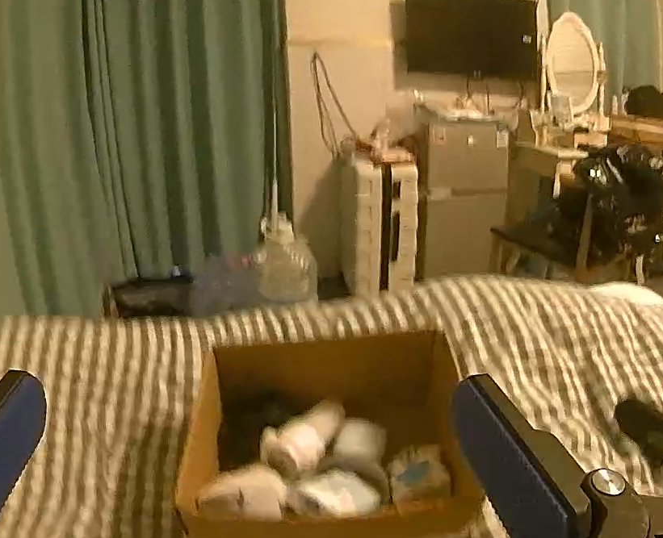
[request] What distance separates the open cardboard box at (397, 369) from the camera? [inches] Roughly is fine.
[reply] Depth: 19 in.
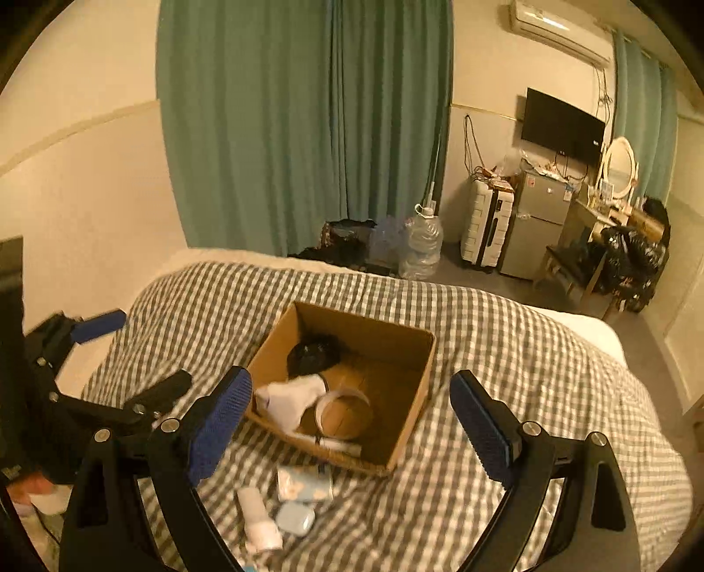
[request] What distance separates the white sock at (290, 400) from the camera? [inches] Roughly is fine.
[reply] Depth: 14 in.
